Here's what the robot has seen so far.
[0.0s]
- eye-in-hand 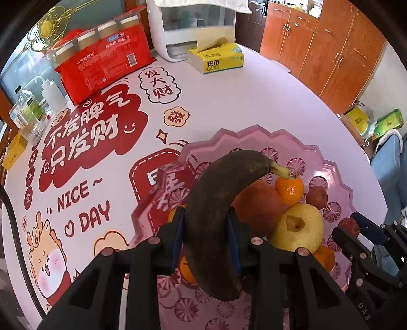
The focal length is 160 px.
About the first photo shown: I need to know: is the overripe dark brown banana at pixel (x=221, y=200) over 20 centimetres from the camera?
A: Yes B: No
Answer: B: No
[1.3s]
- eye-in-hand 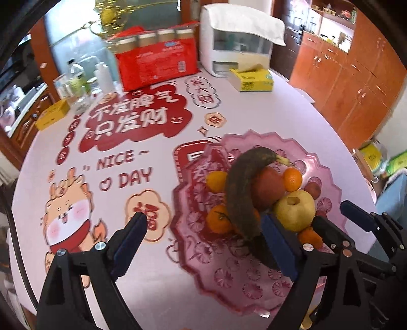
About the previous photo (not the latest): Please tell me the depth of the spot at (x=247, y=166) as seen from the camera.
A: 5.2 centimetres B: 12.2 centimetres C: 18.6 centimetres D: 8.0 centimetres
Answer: B: 12.2 centimetres
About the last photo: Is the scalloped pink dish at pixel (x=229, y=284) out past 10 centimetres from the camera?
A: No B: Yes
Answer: B: Yes
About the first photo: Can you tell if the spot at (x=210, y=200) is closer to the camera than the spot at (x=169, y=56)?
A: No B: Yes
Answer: B: Yes
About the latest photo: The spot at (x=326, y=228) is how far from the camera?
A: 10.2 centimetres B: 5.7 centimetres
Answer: A: 10.2 centimetres
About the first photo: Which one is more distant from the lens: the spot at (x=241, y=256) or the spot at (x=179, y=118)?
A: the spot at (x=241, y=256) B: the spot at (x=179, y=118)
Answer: B: the spot at (x=179, y=118)
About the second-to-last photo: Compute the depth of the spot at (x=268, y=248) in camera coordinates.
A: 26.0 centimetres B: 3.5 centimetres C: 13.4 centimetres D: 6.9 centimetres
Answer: D: 6.9 centimetres
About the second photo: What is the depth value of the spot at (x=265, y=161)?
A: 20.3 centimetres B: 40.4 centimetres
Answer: A: 20.3 centimetres
